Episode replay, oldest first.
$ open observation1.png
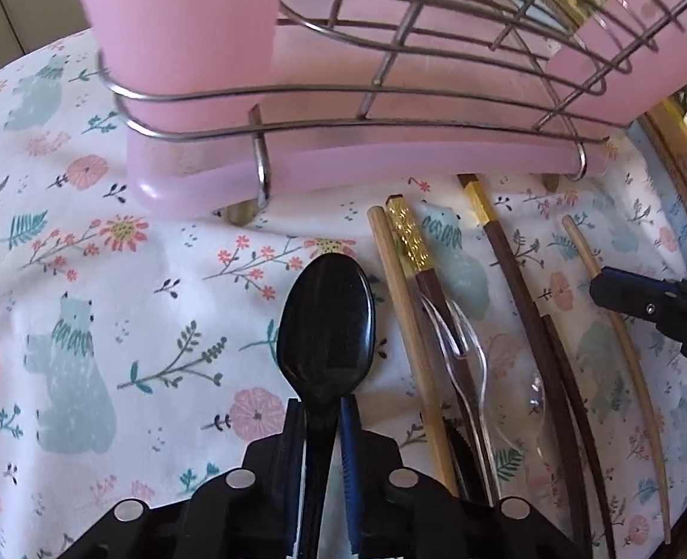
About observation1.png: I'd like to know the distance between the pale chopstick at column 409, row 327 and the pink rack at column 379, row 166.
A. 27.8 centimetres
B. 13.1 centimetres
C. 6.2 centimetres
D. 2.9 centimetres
C. 6.2 centimetres

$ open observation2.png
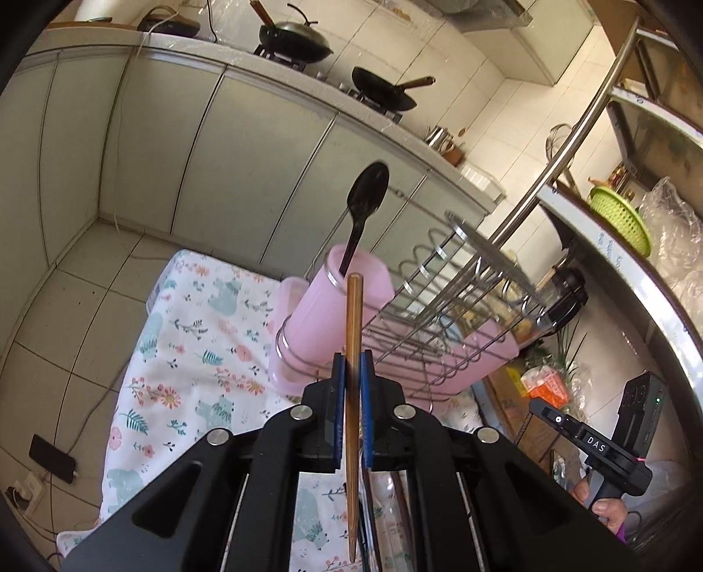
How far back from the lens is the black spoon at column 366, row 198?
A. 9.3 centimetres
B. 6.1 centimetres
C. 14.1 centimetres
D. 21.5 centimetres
D. 21.5 centimetres

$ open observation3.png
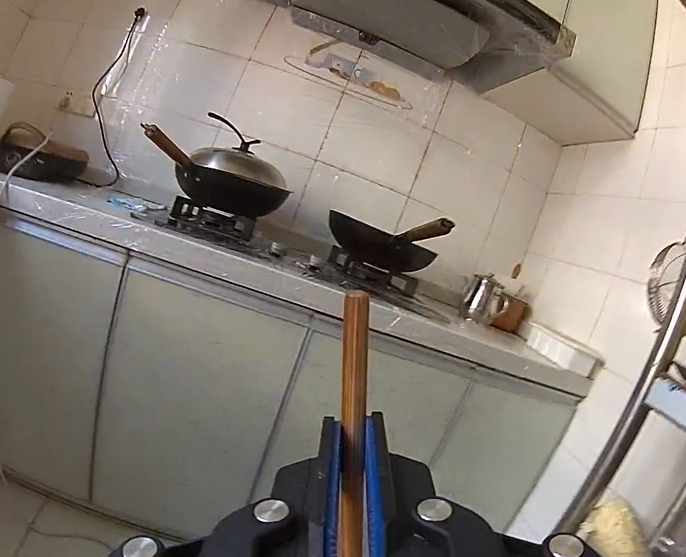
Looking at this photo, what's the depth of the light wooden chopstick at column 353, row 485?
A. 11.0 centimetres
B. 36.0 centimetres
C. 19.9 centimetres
A. 11.0 centimetres

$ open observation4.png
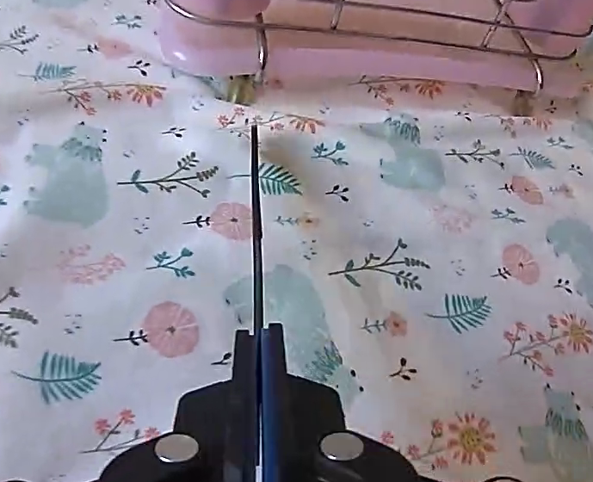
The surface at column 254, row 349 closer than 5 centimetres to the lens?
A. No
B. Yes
A. No

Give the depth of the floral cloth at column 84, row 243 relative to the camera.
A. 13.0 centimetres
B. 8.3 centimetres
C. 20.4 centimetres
C. 20.4 centimetres

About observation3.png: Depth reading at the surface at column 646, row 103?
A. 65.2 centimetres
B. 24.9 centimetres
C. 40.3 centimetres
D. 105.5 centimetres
D. 105.5 centimetres

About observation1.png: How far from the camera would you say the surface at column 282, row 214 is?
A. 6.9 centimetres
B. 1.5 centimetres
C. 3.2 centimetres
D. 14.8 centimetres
D. 14.8 centimetres

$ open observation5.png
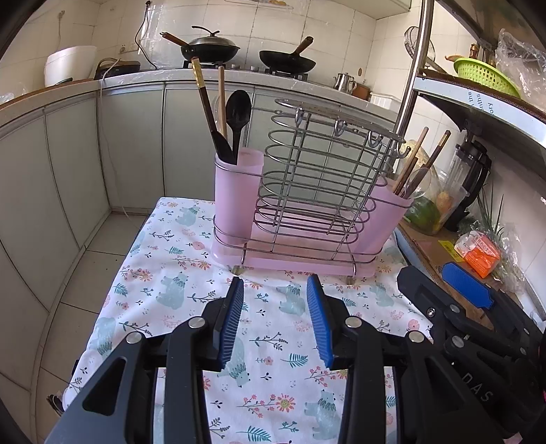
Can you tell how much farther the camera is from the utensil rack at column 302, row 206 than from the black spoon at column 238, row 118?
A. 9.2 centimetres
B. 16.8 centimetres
B. 16.8 centimetres

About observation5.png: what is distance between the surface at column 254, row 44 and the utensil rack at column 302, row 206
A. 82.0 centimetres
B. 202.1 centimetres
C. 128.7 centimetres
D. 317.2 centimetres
C. 128.7 centimetres

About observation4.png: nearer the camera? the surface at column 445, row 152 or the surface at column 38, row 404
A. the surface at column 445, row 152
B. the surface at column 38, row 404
B. the surface at column 38, row 404

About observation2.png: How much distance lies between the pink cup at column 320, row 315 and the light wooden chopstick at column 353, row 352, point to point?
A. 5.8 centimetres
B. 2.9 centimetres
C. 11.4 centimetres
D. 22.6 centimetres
C. 11.4 centimetres

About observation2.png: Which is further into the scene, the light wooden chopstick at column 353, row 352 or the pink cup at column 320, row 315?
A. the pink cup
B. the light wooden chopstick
A. the pink cup

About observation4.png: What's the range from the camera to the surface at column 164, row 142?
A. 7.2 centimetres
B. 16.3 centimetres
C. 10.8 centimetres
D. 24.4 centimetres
D. 24.4 centimetres

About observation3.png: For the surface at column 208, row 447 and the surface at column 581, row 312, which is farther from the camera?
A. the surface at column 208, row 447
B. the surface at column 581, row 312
B. the surface at column 581, row 312

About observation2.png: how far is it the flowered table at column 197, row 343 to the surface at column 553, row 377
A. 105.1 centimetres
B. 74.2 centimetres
B. 74.2 centimetres

